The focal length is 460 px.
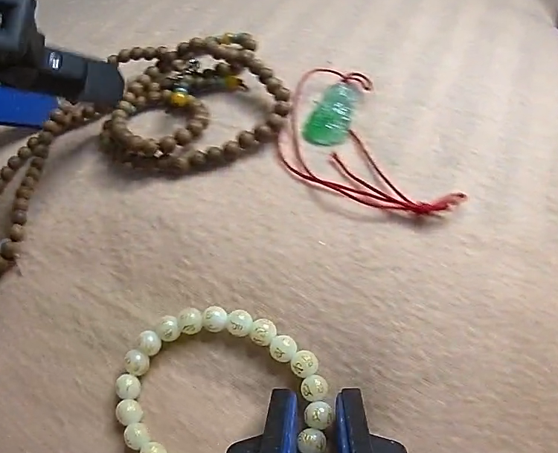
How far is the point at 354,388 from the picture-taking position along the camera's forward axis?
11.4 centimetres

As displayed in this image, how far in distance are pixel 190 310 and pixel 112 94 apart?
3.79 inches

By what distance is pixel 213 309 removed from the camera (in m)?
0.134

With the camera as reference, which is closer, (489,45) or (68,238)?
(68,238)

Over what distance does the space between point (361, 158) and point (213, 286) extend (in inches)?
2.70

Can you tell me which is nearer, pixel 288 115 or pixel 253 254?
pixel 253 254

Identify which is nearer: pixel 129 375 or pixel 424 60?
pixel 129 375

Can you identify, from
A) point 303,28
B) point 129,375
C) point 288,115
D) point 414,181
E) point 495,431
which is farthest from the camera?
point 303,28

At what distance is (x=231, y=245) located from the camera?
5.85 inches

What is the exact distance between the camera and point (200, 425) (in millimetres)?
119

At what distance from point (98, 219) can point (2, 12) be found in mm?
85

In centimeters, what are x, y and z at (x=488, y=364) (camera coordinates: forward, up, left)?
(11.6, -3.8, -6.0)

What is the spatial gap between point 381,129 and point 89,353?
0.426 ft

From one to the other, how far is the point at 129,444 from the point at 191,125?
0.114 m

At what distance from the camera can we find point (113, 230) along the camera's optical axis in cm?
15.9

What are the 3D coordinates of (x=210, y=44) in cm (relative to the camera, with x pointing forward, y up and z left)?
(18.9, 8.1, 3.1)

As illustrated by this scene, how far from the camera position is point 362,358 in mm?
123

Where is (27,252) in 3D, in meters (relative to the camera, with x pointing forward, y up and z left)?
(0.161, -0.007, 0.100)

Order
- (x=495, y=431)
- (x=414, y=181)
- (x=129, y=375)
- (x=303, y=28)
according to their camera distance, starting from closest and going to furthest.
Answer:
1. (x=495, y=431)
2. (x=129, y=375)
3. (x=414, y=181)
4. (x=303, y=28)

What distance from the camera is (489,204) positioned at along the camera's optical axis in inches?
5.68

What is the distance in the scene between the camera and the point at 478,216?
0.466 feet

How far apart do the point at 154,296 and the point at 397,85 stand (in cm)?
12.6

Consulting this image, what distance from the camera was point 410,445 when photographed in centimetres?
10.8
